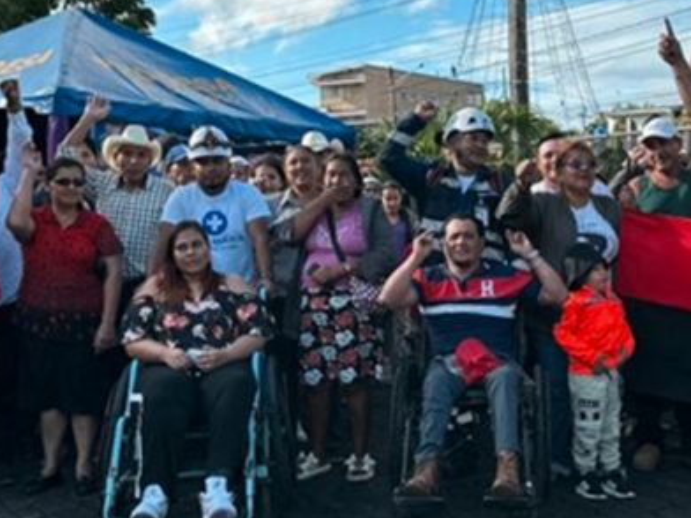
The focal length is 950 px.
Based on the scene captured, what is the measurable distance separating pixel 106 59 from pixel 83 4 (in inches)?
387

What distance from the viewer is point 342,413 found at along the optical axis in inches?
250

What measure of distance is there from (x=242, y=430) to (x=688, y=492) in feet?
7.34

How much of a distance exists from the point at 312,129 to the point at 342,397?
5853mm

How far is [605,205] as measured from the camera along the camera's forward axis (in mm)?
4929

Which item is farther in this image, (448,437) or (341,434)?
(341,434)

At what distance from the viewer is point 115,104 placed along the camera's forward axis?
8.49 m

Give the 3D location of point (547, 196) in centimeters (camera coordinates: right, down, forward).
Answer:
(104, -32, 486)

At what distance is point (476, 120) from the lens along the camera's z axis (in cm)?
482

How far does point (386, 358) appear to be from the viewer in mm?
5318

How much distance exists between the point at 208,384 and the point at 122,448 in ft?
1.49

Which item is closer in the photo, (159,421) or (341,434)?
(159,421)

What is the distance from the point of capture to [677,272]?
495 cm

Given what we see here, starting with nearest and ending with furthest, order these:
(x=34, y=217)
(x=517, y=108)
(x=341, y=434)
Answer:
1. (x=34, y=217)
2. (x=341, y=434)
3. (x=517, y=108)

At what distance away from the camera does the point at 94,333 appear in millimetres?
4956

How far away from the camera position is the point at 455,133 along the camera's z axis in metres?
4.86

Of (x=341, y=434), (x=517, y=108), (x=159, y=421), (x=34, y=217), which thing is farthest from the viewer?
(x=517, y=108)

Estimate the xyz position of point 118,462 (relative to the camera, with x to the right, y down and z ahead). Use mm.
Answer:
(-962, 868, 4132)

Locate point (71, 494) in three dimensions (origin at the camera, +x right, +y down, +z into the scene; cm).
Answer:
(-138, 119, 492)

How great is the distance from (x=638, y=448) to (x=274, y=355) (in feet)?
6.85

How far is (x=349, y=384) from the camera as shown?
490 centimetres

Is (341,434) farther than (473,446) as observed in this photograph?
Yes

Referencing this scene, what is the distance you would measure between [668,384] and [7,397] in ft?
11.8
